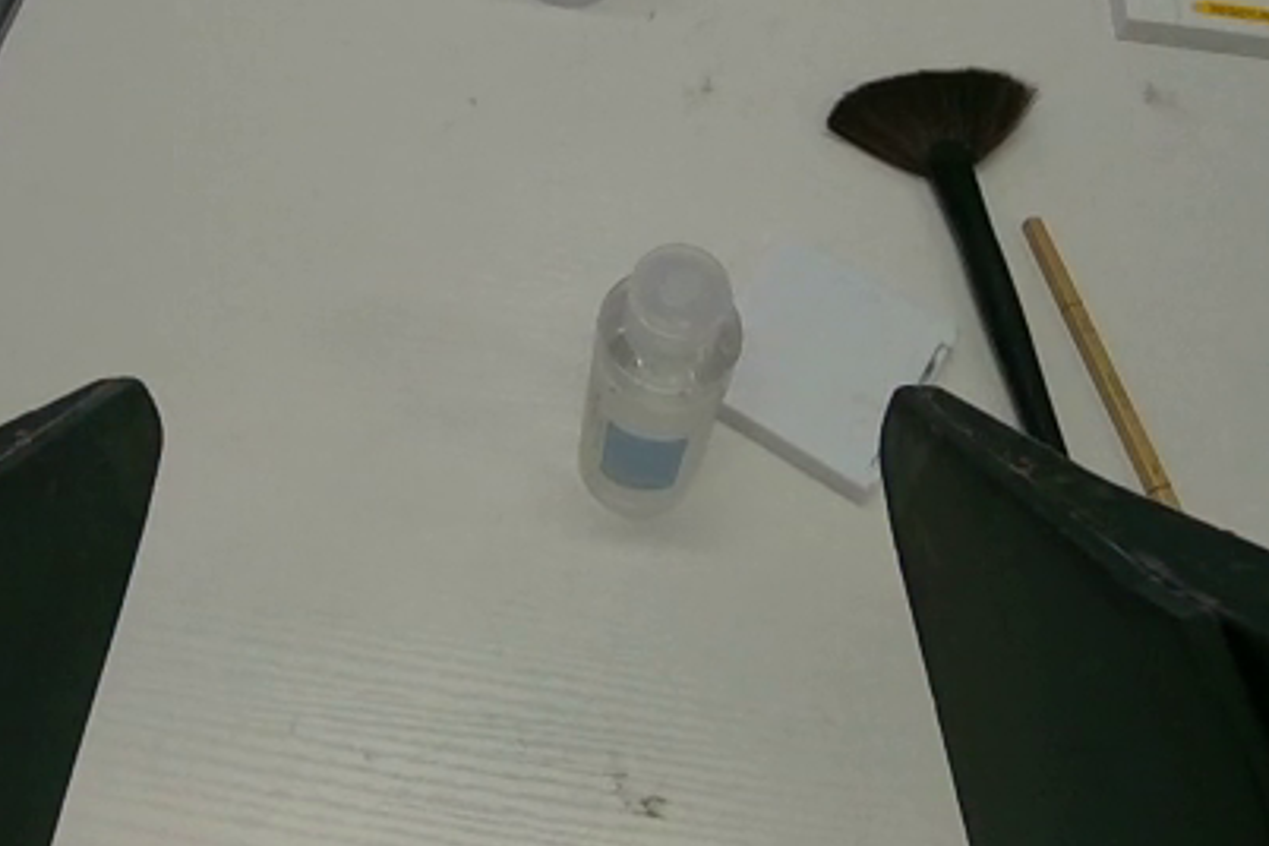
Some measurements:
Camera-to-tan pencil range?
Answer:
The tan pencil sits about 0.449m away.
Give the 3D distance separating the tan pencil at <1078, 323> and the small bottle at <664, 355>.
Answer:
About 0.203m, straight-line.
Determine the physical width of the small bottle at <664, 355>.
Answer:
That'd be about 0.037m.
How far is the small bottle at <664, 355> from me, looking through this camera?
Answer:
About 0.325m from the camera.
